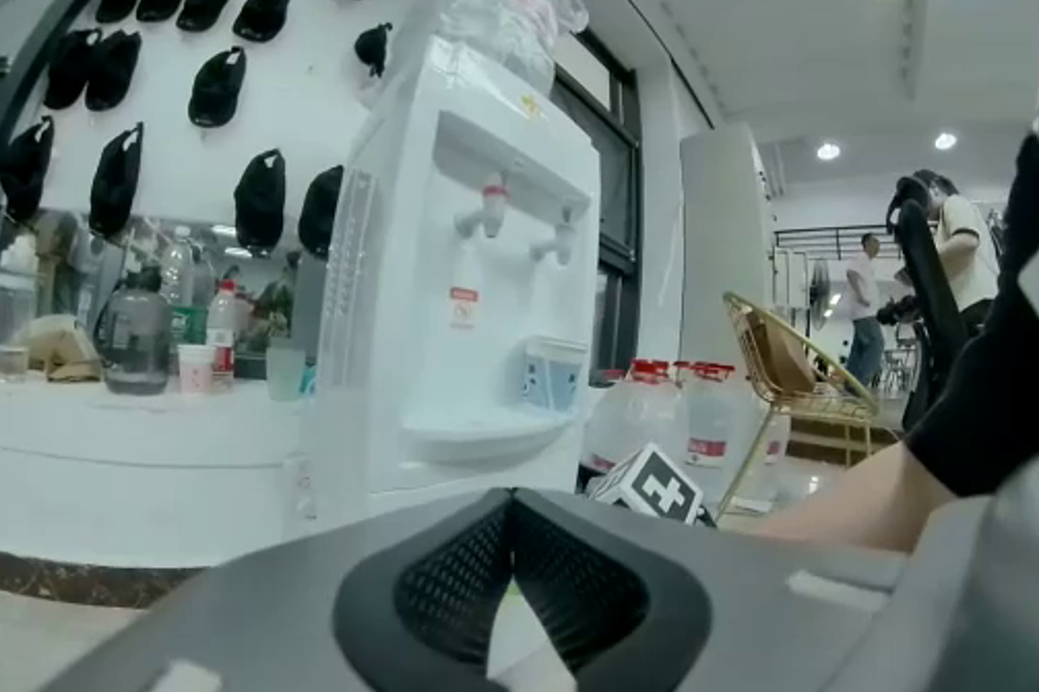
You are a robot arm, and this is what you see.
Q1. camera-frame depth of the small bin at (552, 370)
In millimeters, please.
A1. 324 millimeters, roughly.

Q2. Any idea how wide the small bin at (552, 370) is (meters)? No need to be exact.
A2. Best guess: 0.06 meters.

